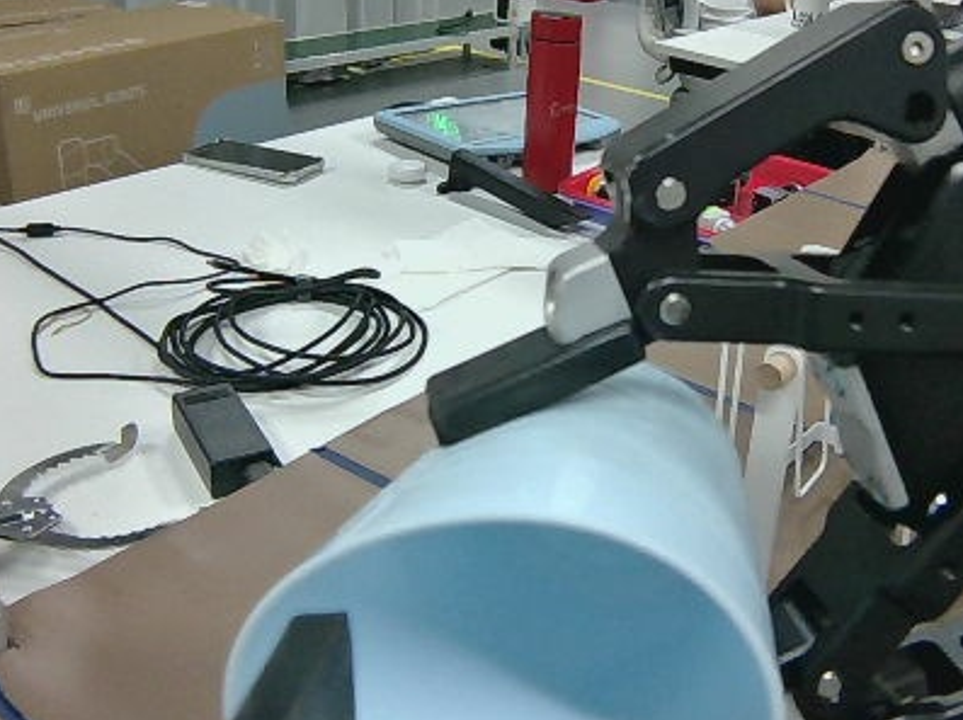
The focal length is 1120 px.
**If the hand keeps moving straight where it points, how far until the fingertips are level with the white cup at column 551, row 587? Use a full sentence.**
The remaining forward travel before the fingers are even with the white cup at column 551, row 587 is 2.8 cm.

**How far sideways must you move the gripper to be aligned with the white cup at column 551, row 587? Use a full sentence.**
The off-center distance of the white cup at column 551, row 587 from the gripper centerline is 2.4 cm left.

